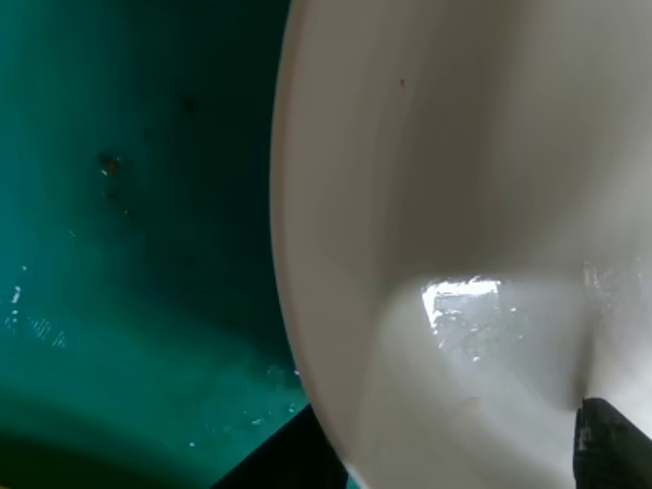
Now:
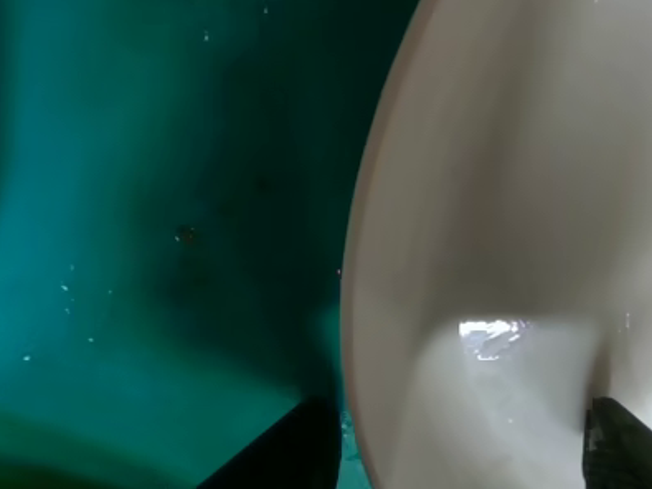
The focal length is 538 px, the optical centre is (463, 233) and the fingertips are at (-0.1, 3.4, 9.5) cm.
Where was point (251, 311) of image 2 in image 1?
[197, 254]
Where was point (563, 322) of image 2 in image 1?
[536, 274]
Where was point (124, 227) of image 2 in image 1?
[41, 157]
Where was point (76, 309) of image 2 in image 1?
[1, 253]
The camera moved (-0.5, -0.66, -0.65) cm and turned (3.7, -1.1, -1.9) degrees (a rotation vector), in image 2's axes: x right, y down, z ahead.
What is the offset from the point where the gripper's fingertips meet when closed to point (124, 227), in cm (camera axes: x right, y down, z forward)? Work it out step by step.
Match in image 1: (41, 157)
Lens distortion: small
Without the rotation = (41, 157) rotated by (-3.7, 1.1, 1.9) degrees = (63, 180)
Shift in x = 63 - 124 = -61 px
Pixels from centre = 63 - 463 = -400 px
Depth = (focal length × move right - pixels from centre × move ahead) / shift = (538 × (-0.5) - (-400) × (-0.65)) / (-61) = (-269 - 260) / (-61) = -529 / (-61) = 8.7 cm
Right of the camera = (x - centre x) × depth / focal length = (124 - 463) × 8.7 / 538 = -5.5 cm
Down from the camera = (y - centre y) × depth / focal length = (227 - 233) × 8.7 / 538 = -0.1 cm
From the fingertips = (right, down, depth) - fingertips = (-5.5, -0.1, 8.7) - (-0.1, 3.4, 9.5) = (-5.4, -3.5, -0.8) cm
Between the fingers? no
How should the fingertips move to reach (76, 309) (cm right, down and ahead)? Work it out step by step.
Match in image 1: (1, 253)
Lens distortion: small
Without the rotation = (1, 253) rotated by (-3.7, 1.1, 1.9) degrees = (16, 272)
Shift in x = 16 - 76 = -60 px
Pixels from centre = 16 - 463 = -447 px
Depth = (focal length × move right - pixels from centre × move ahead) / shift = (538 × (-0.5) - (-447) × (-0.65)) / (-60) = (-269 - 290.55) / (-60) = -559.55 / (-60) = 9.3 cm
Right of the camera = (x - centre x) × depth / focal length = (76 - 463) × 9.3 / 538 = -6.7 cm
Down from the camera = (y - centre y) × depth / focal length = (309 - 233) × 9.3 / 538 = 1.3 cm
From the fingertips = (right, down, depth) - fingertips = (-6.7, 1.3, 9.3) - (-0.1, 3.4, 9.5) = (-6.6, -2.1, -0.2) cm
Between the fingers? no
